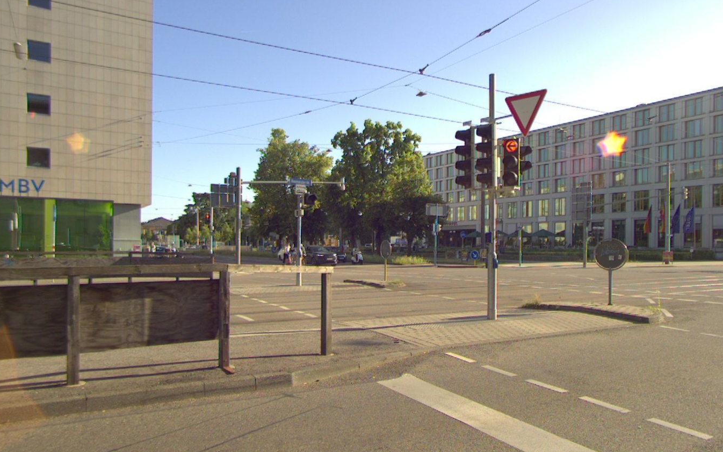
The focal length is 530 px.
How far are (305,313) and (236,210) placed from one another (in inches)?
945

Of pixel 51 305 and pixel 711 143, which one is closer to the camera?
pixel 51 305

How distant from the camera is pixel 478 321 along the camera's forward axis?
9104 millimetres

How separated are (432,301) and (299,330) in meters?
5.64

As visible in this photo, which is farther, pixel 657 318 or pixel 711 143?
pixel 711 143

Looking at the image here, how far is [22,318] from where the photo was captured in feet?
15.4

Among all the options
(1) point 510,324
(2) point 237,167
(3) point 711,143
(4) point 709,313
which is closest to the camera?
(1) point 510,324

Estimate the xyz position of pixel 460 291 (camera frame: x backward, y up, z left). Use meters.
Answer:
(-15.23, -1.80, -2.85)

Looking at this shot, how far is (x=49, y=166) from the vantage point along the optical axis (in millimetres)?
34461

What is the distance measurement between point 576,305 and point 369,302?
4465 millimetres

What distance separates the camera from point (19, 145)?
110 ft

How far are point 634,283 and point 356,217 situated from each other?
173 feet

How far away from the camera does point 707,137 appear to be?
247 feet

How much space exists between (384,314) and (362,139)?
185ft

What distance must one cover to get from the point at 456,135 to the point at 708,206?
262 ft

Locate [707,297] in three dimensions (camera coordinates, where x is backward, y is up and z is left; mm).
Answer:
(-13453, -1750, -8779)

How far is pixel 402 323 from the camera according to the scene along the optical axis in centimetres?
873

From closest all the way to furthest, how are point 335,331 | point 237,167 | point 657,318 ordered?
point 335,331 → point 657,318 → point 237,167

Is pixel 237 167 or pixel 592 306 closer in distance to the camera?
pixel 592 306

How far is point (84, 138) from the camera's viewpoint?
116 ft

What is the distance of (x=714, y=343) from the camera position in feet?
25.2

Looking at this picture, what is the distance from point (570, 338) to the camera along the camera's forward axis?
779 centimetres

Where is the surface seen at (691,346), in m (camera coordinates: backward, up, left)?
(-7.49, -1.64, -4.68)
